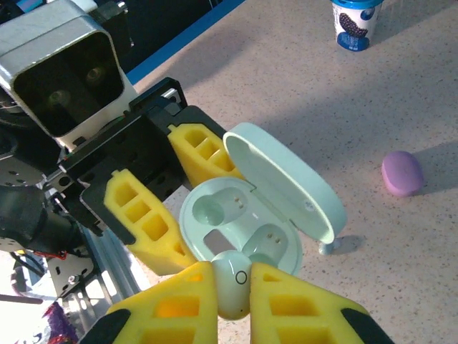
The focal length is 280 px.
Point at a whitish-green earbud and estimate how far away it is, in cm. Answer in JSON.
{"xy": [235, 281], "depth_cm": 8.5}
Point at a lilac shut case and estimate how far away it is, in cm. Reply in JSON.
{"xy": [402, 172], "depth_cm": 34.3}
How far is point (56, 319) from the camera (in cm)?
35.5
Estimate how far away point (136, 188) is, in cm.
13.7
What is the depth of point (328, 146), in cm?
42.0
